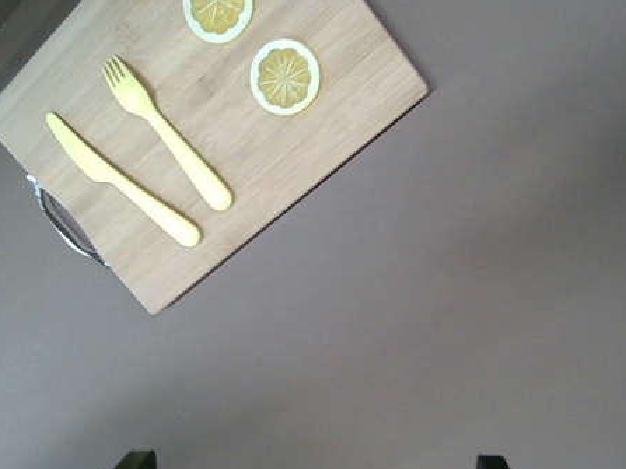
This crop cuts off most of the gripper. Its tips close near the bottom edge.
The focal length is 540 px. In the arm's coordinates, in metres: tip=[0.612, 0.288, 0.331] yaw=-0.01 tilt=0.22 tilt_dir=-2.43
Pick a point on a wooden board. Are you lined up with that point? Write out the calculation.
Wooden board: at (270, 157)
Where the gripper would land: (403, 238)
Error right in the image ≈ -0.114 m
Error up in the image ≈ 0.072 m
Image right, in the arm's axes = (cos(yaw), sin(yaw)) = (cos(-0.01), sin(-0.01)) = (1.000, -0.010)
Image up, in the arm's axes = (-sin(yaw), cos(yaw)) = (0.010, 1.000)
Move = error right * image right + error up * image up = -0.114 * (1.000, -0.010) + 0.072 * (0.010, 1.000) = (-0.113, 0.073) m
Target = tip + move = (0.612, 0.288) + (-0.113, 0.073) = (0.499, 0.361) m
Distance to move = sqrt((-0.113)^2 + 0.073^2) = 0.135 m
Lined up (within 0.02 m)? 0.135 >= 0.02, so no
